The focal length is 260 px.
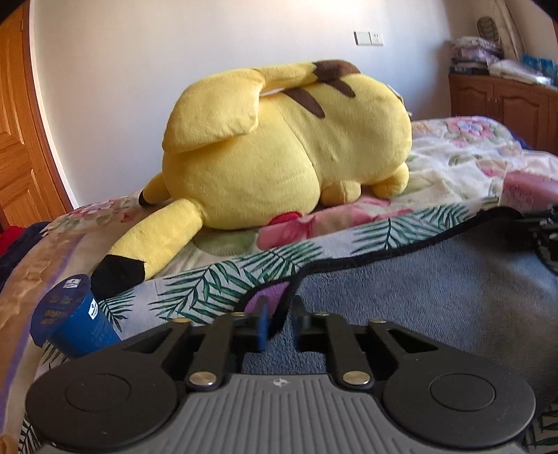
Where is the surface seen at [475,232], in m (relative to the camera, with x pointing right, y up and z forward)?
(0.194, 0.010, 0.208)

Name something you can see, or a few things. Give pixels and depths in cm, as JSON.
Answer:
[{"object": "blue cup", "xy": [75, 325], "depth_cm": 12.9}, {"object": "bed", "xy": [453, 164], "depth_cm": 43.3}]

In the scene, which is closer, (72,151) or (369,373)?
(369,373)

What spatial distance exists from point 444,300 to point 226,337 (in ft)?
0.500

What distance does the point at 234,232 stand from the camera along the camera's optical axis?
32.2 cm

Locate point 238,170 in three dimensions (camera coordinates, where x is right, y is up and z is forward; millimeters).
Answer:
(-50, 82, 289)

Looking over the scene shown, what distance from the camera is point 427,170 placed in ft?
1.340

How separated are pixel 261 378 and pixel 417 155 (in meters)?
0.551

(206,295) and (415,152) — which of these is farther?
(415,152)

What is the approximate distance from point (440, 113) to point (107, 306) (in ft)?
5.938

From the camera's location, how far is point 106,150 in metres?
1.111

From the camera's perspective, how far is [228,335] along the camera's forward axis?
0.275 ft

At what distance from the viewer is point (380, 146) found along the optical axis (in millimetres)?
324

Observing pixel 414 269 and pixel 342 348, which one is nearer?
pixel 342 348

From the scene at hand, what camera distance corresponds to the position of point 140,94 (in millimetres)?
1006

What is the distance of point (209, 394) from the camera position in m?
0.053

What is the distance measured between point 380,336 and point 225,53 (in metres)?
1.343

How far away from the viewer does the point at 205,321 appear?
19.1 centimetres
